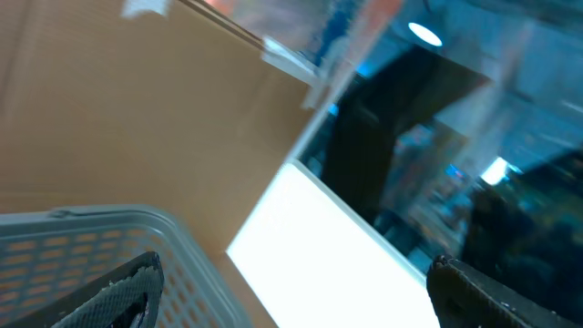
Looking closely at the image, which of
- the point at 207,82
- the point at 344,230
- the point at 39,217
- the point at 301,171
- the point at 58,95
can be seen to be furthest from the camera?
the point at 301,171

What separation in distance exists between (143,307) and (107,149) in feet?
1.609

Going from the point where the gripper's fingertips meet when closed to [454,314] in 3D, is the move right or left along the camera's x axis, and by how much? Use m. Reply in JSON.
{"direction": "right", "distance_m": 0.046}

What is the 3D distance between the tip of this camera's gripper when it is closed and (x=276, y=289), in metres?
0.812

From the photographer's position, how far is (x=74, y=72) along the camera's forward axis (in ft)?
1.298

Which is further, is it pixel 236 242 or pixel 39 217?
pixel 236 242

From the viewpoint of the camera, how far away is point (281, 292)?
0.828 m

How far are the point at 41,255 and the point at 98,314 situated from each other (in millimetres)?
446

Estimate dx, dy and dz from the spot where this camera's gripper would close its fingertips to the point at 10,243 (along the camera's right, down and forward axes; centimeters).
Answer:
(-34.2, 6.2, 26.0)

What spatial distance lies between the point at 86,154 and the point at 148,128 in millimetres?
101

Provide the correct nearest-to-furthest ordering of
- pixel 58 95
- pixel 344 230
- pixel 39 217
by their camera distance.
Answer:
pixel 39 217 < pixel 58 95 < pixel 344 230

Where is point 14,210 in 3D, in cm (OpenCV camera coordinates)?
(-43.3, 7.1, 45.4)

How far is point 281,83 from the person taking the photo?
66.2cm

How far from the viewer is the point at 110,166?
1.681ft

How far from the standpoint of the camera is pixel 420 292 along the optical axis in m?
0.649

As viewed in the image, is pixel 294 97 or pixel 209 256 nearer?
pixel 294 97

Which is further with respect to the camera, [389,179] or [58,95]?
[389,179]

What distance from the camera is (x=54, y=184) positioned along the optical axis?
469 mm

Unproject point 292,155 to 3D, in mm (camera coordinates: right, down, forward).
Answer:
(-3, -26, 861)

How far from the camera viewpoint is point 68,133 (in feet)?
1.435

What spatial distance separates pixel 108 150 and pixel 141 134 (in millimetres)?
58

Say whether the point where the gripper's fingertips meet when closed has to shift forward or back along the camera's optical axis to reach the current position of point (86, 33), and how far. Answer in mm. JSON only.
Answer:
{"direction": "forward", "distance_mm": 284}

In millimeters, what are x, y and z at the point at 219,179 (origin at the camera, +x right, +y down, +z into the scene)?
(-179, 35, 719)

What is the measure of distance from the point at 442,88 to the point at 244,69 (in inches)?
17.35

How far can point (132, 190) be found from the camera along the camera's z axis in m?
0.573

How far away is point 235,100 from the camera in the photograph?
23.83 inches

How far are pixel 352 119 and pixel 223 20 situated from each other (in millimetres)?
420
